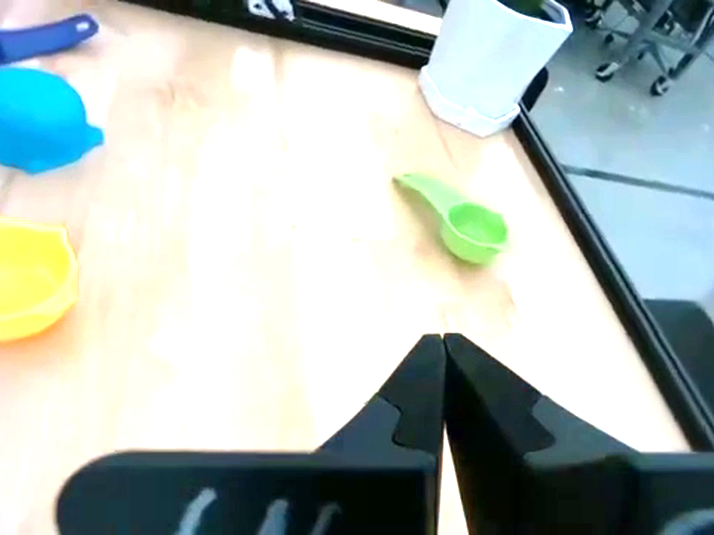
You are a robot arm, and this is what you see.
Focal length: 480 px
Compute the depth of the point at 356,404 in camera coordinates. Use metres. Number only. 0.31
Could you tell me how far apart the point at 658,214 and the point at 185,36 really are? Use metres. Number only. 2.45
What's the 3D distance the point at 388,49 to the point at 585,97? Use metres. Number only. 2.85
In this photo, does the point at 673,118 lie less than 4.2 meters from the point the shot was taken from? Yes
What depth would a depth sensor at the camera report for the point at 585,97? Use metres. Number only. 2.94
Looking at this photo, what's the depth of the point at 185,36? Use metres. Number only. 0.51
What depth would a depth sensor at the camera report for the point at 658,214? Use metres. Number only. 2.29
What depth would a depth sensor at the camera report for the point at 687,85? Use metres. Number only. 3.72
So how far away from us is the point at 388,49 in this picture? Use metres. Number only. 0.60
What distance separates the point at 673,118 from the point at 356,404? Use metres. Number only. 3.80
